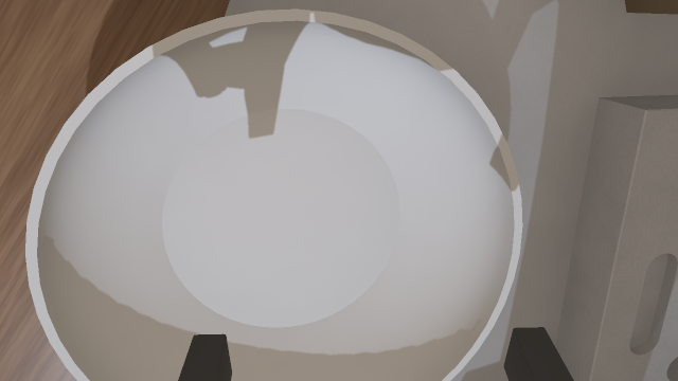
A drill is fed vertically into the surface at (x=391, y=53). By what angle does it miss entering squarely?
66°.
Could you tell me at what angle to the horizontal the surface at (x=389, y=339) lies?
39°.
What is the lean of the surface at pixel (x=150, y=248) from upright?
63°.
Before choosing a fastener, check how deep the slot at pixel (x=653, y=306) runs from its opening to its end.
0.5 cm.
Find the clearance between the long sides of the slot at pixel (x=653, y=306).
1.4 cm.
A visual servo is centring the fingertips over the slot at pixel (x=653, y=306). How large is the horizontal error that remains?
13.3 cm.
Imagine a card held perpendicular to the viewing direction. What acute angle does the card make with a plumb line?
67°.
